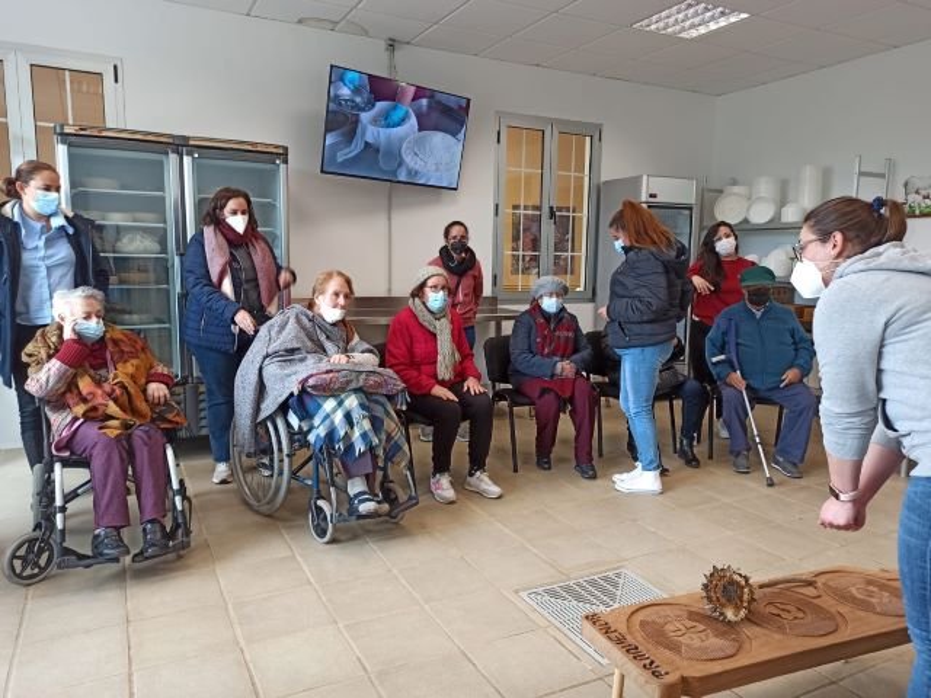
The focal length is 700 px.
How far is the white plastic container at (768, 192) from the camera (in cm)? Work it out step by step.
Opposite edges: (751, 190), (781, 190)
Real span ≈ 25.7 cm
Span in pixels = 781 - 751 = 30 px
Distance = focal length · real span / span in pixels = 700 · 25.7 / 30 = 599.7 cm
